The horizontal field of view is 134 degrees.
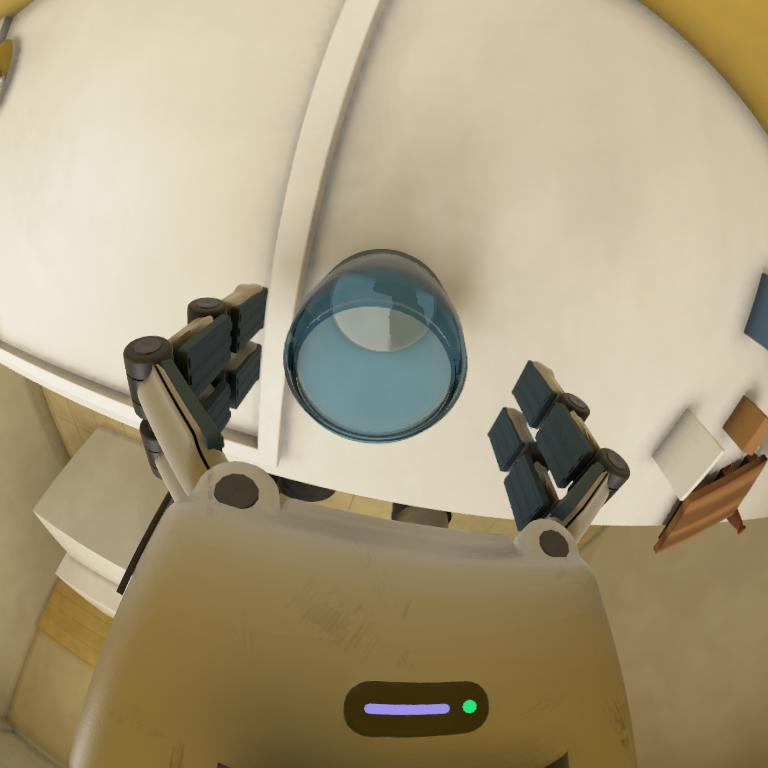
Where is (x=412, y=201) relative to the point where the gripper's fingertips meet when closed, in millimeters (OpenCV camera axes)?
(14, -104, 29)

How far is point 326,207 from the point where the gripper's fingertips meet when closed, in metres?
0.114

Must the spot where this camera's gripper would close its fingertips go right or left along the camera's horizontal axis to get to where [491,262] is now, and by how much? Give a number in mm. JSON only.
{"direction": "right", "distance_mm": 67}

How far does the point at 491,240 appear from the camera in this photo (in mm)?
188

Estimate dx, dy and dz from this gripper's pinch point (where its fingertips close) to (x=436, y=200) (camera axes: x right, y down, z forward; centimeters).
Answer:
(2.9, -10.4, 2.8)

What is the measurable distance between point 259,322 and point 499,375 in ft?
0.591

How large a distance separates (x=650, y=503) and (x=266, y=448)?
0.505 m

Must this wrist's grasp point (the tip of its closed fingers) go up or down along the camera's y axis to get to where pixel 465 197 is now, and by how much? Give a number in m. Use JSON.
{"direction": "up", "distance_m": 0.107}

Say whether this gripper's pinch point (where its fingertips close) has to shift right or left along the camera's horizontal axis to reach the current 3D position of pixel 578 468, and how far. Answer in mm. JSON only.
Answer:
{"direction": "right", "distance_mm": 63}

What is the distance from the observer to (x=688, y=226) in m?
0.158

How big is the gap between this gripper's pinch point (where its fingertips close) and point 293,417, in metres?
0.150

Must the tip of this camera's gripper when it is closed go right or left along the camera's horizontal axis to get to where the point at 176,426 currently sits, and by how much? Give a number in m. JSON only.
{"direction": "left", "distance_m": 0.047}

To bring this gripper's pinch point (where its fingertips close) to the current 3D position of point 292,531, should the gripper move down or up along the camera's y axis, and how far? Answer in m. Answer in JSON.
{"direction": "down", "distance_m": 0.030}

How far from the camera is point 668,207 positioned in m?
0.154

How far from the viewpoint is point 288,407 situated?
0.871ft

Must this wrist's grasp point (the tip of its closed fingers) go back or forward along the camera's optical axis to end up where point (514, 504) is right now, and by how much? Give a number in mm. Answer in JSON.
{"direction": "back", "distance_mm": 26}

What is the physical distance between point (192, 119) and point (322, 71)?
9.7cm

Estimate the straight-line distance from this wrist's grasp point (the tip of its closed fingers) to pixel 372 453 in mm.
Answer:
157

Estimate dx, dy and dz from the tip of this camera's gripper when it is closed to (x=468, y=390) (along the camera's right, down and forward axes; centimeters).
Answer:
(6.3, 1.3, 10.0)

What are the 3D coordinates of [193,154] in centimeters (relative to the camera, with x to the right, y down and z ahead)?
(-12.9, -15.5, 15.7)
